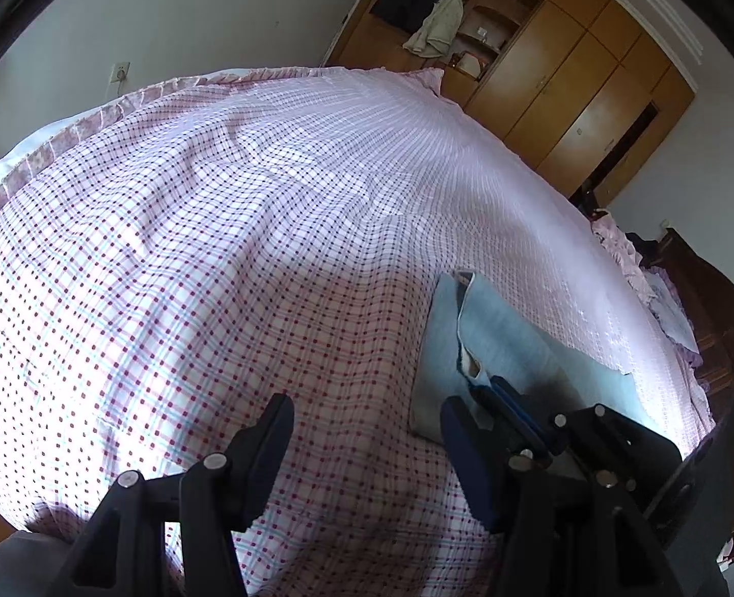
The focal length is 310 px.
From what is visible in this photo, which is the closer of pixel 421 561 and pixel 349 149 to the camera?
pixel 421 561

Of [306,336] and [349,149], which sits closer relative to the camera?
[306,336]

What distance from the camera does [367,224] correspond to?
0.24m

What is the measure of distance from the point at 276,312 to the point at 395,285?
76 millimetres

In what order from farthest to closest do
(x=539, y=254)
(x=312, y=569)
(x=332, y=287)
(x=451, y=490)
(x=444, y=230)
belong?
(x=539, y=254) → (x=444, y=230) → (x=332, y=287) → (x=451, y=490) → (x=312, y=569)

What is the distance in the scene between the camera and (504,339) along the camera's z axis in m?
0.20

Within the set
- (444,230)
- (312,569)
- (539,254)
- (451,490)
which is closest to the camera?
(312,569)

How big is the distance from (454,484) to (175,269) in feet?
0.61

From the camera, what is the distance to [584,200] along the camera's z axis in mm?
2162

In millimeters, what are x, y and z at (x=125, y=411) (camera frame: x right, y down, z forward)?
(-98, 44, 93)

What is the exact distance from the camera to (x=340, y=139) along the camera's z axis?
1.059 feet

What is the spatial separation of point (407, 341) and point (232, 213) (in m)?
0.13

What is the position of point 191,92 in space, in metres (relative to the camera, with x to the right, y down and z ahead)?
(-0.175, -0.213, 0.229)

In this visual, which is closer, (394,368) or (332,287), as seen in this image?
(394,368)

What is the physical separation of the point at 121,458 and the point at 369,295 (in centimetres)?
15.9

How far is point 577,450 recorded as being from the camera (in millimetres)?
132

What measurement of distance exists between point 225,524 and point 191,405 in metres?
0.07

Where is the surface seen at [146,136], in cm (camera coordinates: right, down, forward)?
(-16.7, -12.7, 17.1)

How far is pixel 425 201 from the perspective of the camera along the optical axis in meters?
0.33

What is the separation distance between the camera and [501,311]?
20.8 centimetres

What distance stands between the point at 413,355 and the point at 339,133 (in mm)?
286

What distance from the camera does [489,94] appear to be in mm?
2083

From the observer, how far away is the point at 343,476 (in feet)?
0.39
